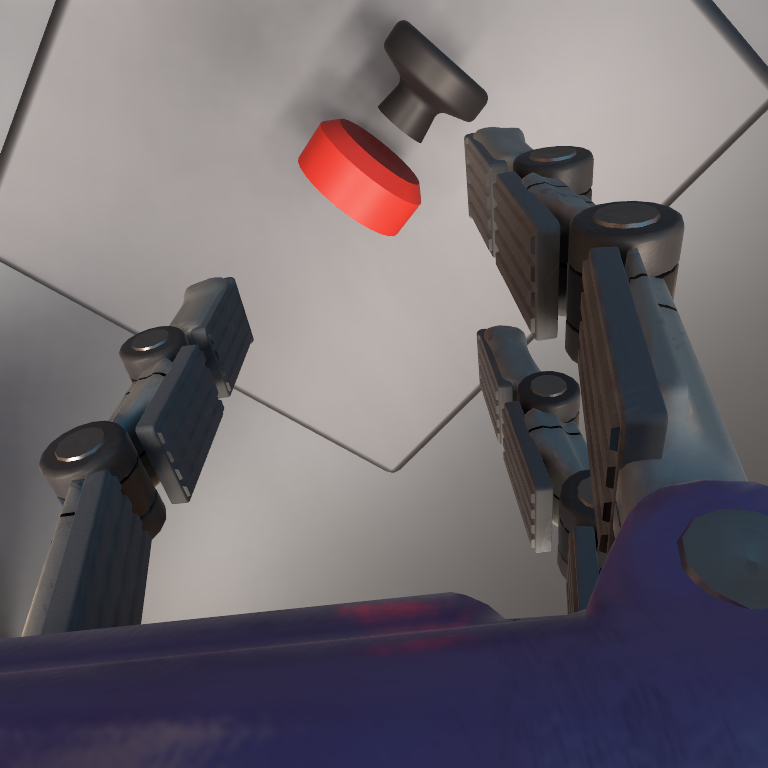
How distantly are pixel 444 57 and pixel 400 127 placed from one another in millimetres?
32

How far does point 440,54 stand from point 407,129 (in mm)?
32

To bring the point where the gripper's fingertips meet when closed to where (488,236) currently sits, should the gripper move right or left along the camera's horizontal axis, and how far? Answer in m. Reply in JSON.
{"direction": "right", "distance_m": 0.030}

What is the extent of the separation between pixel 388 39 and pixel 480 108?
0.148ft

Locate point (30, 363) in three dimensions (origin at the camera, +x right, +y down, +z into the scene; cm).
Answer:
(-23.3, -1.4, 38.1)

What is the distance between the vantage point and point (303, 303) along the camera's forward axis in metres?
0.34

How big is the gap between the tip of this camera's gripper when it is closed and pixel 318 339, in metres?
0.21

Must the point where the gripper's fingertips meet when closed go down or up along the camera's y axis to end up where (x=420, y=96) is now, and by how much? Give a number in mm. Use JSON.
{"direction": "up", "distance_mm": 102}

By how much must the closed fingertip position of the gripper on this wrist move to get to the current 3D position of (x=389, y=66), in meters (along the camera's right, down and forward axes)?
(0.010, -0.134, 0.125)

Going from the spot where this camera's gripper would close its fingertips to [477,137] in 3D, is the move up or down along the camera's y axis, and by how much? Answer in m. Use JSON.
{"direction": "up", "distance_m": 0.041}

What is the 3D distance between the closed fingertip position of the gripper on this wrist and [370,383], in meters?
0.23

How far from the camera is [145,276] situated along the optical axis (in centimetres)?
32.9

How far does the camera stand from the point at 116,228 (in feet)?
1.03

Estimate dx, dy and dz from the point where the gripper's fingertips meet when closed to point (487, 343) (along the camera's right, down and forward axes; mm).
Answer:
(36, 4, 16)

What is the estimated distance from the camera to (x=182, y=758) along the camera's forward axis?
0.03 meters

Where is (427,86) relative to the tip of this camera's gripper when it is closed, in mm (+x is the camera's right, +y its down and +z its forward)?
(24, -99, 76)

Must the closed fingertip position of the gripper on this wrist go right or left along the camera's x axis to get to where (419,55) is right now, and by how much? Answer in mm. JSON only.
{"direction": "right", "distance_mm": 20}

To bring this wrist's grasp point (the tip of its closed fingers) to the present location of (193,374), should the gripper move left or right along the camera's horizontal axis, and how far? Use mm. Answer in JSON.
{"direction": "left", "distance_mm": 33}

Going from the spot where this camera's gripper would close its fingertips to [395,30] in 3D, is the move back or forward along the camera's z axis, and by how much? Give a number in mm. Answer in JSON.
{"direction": "forward", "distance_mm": 80}

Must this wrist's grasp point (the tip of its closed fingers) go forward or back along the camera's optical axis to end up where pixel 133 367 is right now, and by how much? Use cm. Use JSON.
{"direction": "back", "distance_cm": 1.9}
